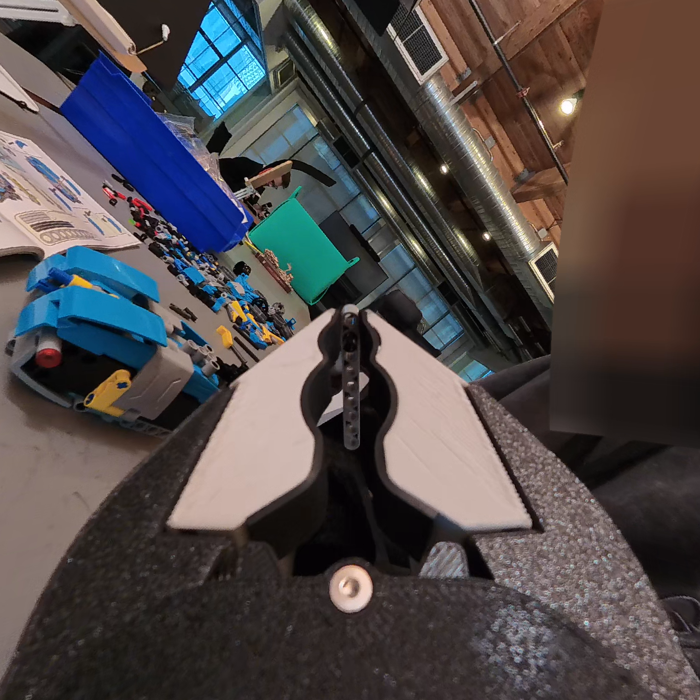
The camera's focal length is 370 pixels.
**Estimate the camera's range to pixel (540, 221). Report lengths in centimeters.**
450.0

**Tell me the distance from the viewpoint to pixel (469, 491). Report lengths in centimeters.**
6.9

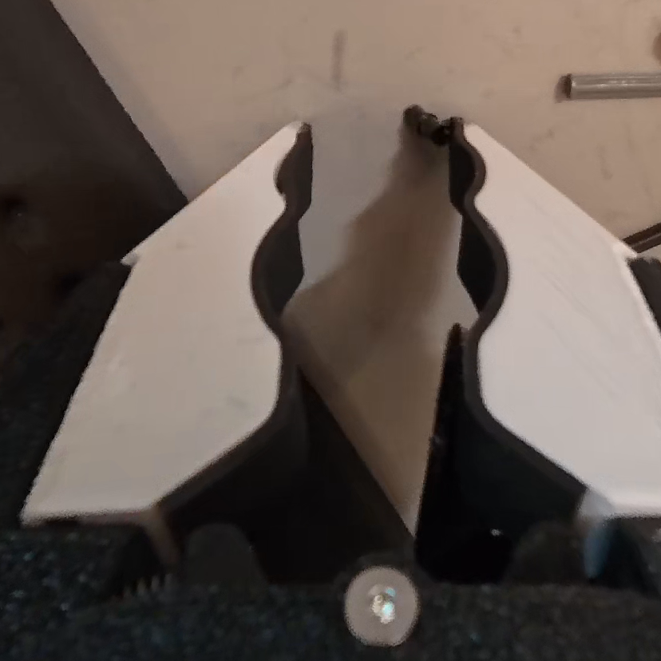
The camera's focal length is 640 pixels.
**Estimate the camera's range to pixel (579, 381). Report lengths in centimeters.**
7.6

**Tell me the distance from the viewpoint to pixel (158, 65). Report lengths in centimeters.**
14.4

